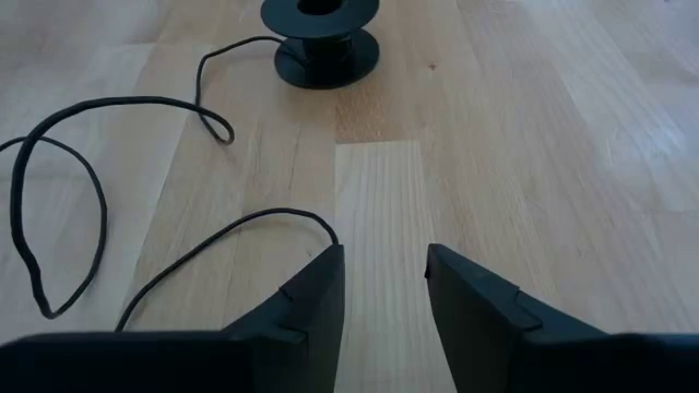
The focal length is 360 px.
Before approaching the thin round black disc at pixel column 333, row 76, the arm must first move 2.3 cm left and 4.9 cm up.
My fingers reach the black two-disc spool at pixel column 319, row 23 once I move 3.0 cm left, 7.8 cm up and 12.1 cm forward.
